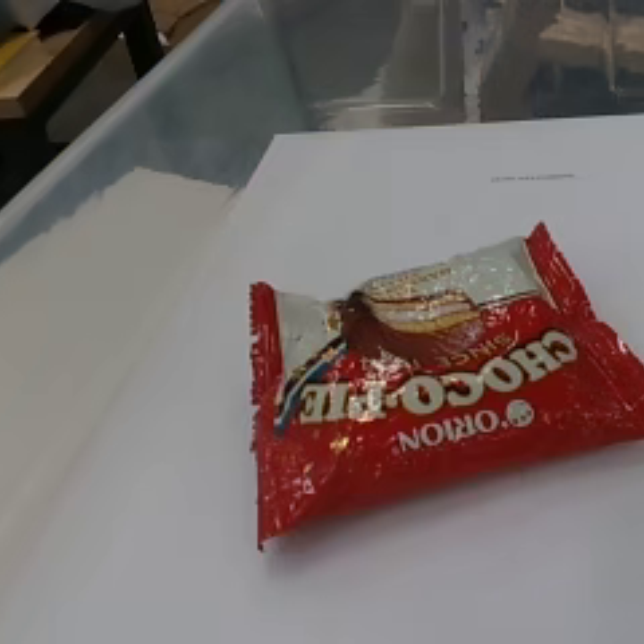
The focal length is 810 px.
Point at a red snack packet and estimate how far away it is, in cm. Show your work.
Position in the image: (468, 366)
Edges: (258, 414), (597, 321)
Apparent span = sqrt((597 - 258)^2 + (414 - 321)^2) = 352 px
True span ≈ 10.7 cm
Depth = focal length * true span / apparent span = 810 * 10.7 / 352 = 24.6 cm
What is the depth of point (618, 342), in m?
0.244
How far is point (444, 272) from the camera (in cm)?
26.6
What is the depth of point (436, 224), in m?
0.326
